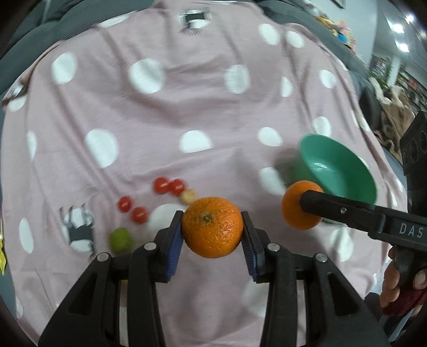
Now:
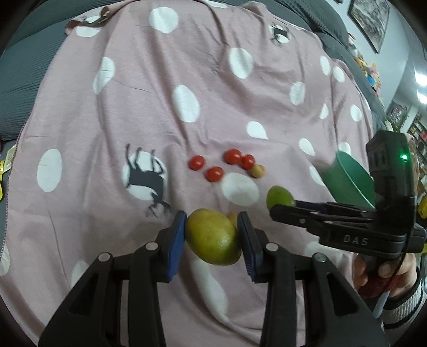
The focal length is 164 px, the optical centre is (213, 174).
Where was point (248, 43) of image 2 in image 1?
[151, 48]
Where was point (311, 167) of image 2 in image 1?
[266, 169]
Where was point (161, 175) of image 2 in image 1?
[91, 227]
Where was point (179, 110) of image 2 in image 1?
[95, 158]
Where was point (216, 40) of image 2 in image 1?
[114, 64]
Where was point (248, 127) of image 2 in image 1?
[182, 141]
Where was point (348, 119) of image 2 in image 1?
[319, 88]
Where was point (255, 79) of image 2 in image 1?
[171, 86]
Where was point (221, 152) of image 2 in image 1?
[150, 183]
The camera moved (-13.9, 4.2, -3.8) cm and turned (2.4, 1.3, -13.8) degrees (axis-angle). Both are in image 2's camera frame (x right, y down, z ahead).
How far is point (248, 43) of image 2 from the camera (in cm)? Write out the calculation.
In image 1: (151, 48)
Lens distortion: too large to triangulate
Depth ≈ 26.9 cm
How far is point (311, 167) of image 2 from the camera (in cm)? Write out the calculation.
In image 1: (266, 169)
Lens distortion: too large to triangulate
Depth ≈ 32.4 cm
